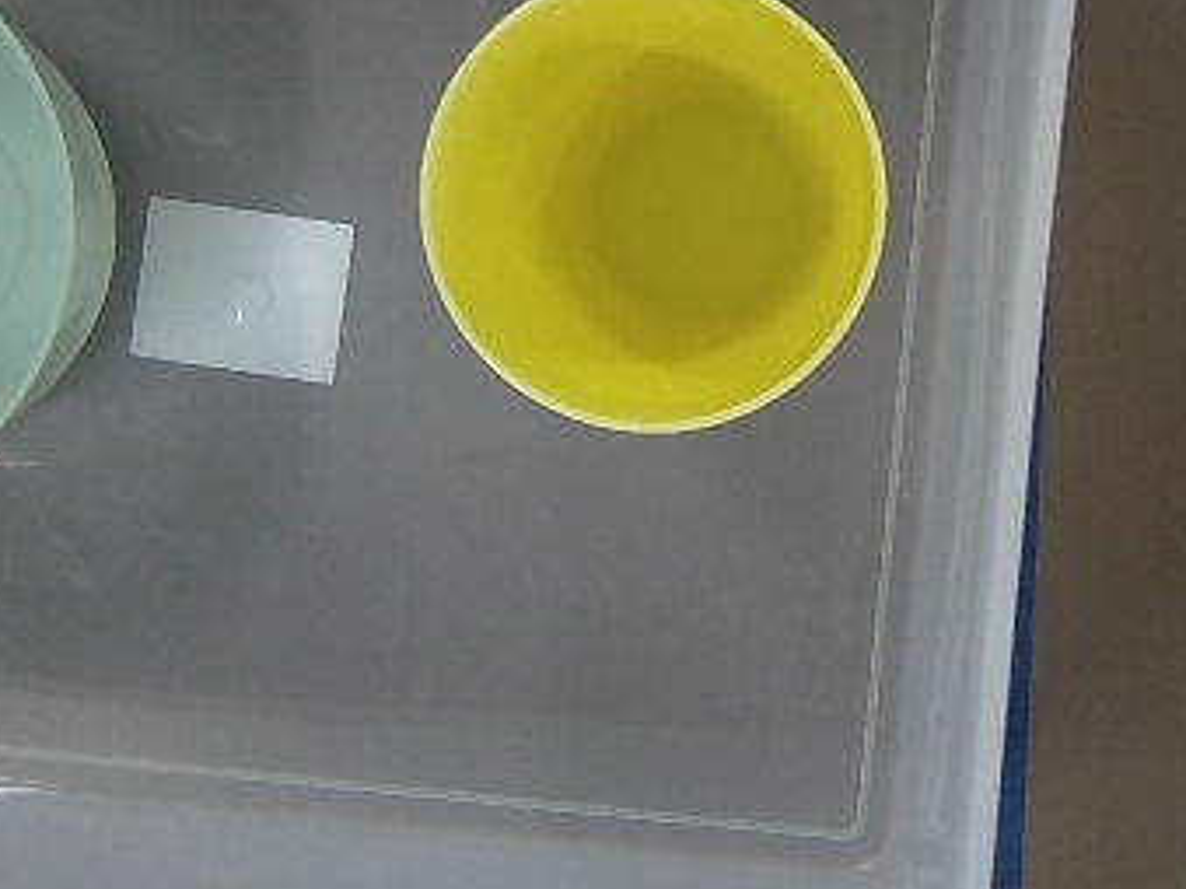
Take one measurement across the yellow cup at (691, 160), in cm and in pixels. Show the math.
Physical size ≈ 7.9 cm
Edge pixels: (489, 363), (816, 37)
Size in the image = √((816 - 489)² + (363 - 37)²) = 462 px
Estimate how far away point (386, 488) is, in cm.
35.2
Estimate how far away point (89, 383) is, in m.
0.35
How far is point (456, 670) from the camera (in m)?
0.35
